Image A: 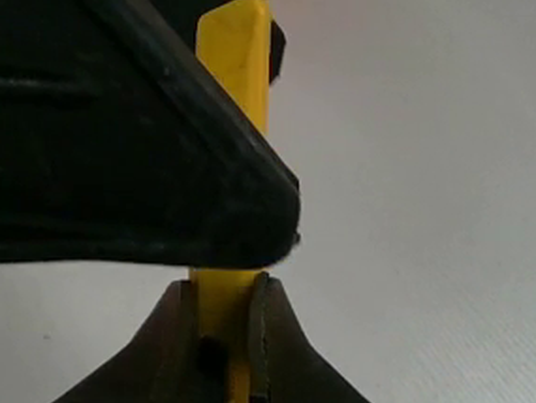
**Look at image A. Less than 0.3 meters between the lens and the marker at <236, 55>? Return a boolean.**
true

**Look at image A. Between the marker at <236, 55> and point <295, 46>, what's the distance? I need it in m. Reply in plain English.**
roughly 0.308 meters

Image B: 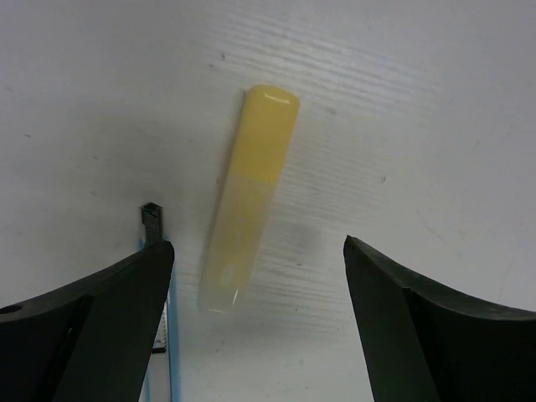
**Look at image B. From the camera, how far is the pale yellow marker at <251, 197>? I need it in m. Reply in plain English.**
I'd say 0.163 meters.

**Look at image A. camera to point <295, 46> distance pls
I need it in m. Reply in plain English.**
That's 0.434 meters.

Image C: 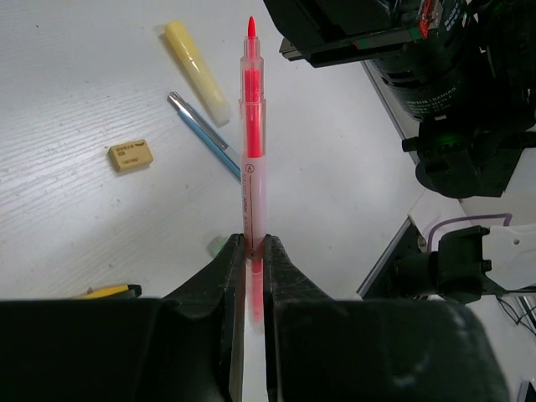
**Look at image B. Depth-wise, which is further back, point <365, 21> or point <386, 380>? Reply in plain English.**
Farther: point <365, 21>

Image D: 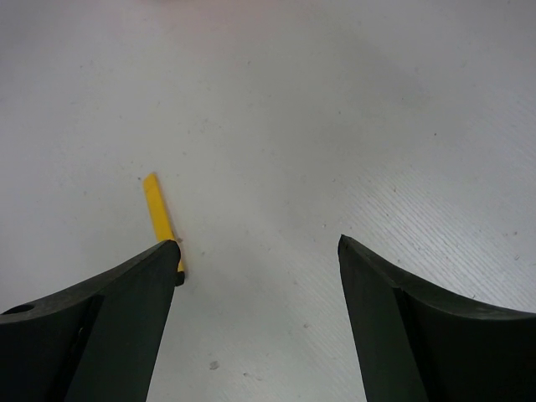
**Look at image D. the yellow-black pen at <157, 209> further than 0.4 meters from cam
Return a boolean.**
false

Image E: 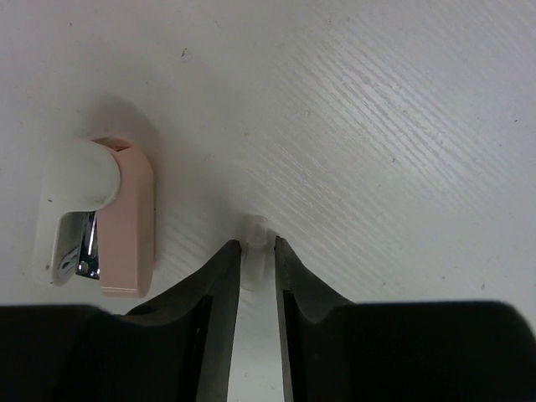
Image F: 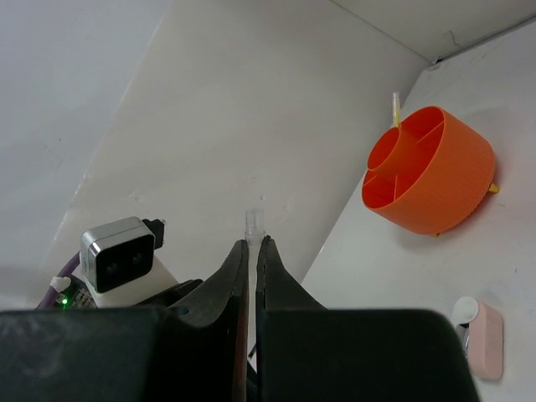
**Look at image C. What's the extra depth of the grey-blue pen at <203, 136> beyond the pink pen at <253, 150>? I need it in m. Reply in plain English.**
0.232 meters.

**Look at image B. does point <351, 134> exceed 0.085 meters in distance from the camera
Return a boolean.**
true

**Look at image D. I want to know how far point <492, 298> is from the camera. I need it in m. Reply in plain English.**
The camera is 0.248 meters from point <492, 298>.

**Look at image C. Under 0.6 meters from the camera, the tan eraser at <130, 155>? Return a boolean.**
true

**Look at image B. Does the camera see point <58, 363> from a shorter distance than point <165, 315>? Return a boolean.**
true

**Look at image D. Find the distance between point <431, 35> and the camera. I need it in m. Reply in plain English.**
About 0.283 meters.

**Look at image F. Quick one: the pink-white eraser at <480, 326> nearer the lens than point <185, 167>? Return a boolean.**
true

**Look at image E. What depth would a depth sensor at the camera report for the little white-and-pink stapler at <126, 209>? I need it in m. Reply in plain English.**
The little white-and-pink stapler at <126, 209> sits about 0.122 meters away.

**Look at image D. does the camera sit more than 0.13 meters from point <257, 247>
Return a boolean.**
true

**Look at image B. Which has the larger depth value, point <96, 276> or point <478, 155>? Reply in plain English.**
Point <478, 155> is the farther one.

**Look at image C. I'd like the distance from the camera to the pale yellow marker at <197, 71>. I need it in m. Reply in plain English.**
Its depth is about 0.360 meters.

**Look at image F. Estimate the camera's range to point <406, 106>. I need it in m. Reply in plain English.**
Maybe 0.717 meters.

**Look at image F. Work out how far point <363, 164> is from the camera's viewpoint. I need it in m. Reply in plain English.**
Approximately 0.770 meters.

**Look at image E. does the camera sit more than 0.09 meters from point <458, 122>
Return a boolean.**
true

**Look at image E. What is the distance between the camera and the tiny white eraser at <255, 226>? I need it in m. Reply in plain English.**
Roughly 0.149 meters from the viewpoint.

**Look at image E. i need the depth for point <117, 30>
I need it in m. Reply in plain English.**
That's 0.125 meters.

